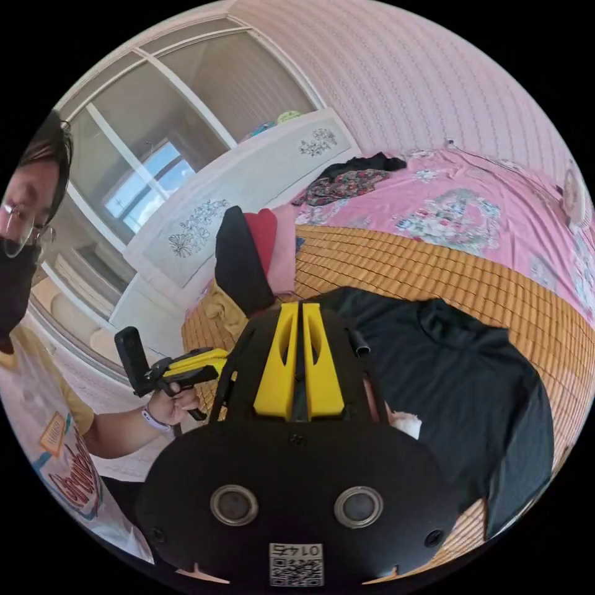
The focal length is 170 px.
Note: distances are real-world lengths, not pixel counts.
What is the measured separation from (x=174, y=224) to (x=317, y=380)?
1006 mm

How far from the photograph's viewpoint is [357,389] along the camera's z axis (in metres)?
0.06

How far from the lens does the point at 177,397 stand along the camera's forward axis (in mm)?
212

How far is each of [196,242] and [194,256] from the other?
77 mm

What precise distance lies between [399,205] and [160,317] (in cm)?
143.8

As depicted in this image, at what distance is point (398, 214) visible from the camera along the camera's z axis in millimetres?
441

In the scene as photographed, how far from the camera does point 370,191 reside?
0.60 m

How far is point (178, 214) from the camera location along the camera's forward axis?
69.4cm

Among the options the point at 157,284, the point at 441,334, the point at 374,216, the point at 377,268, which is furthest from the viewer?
the point at 157,284

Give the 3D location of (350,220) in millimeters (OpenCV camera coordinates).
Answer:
(177, -283, 544)

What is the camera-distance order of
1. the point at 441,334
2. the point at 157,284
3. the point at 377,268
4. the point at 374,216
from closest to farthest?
the point at 441,334 → the point at 377,268 → the point at 374,216 → the point at 157,284

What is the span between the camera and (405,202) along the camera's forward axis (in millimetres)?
460

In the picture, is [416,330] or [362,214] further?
[362,214]

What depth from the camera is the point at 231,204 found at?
81.1 centimetres

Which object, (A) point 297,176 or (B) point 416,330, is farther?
(A) point 297,176

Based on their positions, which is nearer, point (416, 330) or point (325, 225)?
point (416, 330)

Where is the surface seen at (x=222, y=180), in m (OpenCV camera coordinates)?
(-0.410, -0.653, 0.738)

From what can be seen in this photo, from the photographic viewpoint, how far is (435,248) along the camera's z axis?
31.5 cm

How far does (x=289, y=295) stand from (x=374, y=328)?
0.24m

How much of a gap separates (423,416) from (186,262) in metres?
1.07

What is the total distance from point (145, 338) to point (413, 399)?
4.914 ft

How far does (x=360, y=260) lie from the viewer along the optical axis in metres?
0.42

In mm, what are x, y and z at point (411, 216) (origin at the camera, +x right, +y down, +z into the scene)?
(332, -255, 410)
